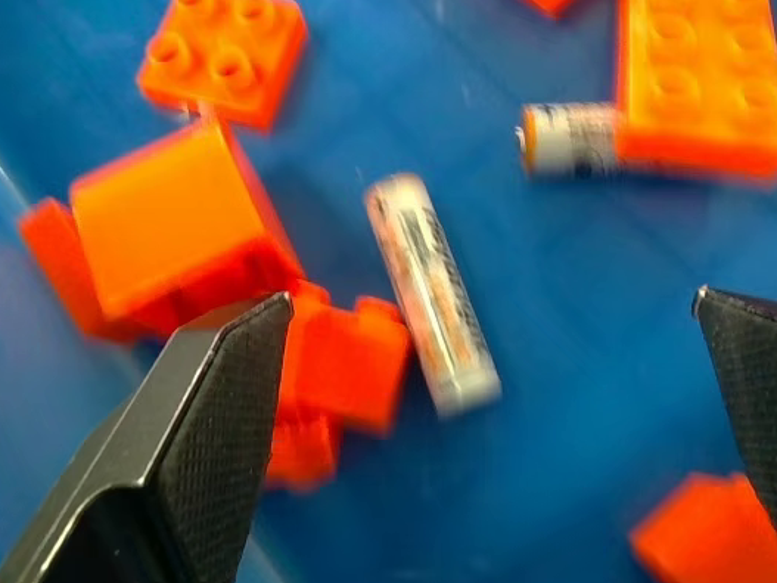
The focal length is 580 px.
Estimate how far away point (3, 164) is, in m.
0.14
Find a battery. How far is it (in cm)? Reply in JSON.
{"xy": [462, 377], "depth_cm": 11.3}
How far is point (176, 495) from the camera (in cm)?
6.0
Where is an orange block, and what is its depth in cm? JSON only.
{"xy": [226, 49], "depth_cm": 13.9}
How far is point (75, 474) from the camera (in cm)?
5.9
